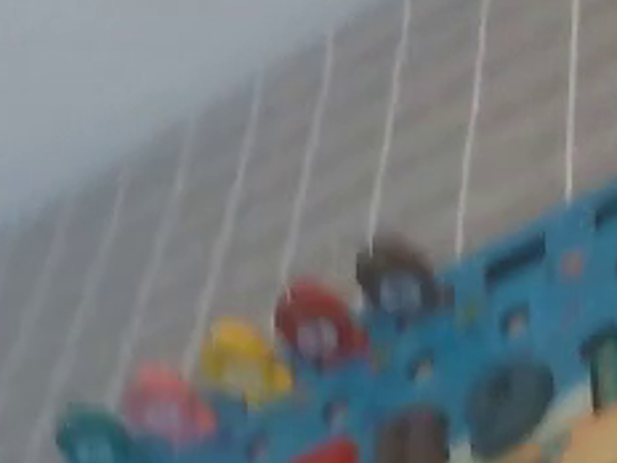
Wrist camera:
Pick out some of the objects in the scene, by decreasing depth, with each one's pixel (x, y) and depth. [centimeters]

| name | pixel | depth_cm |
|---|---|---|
| pink puzzle piece | [158, 400] | 61.9 |
| yellow puzzle piece | [238, 360] | 60.7 |

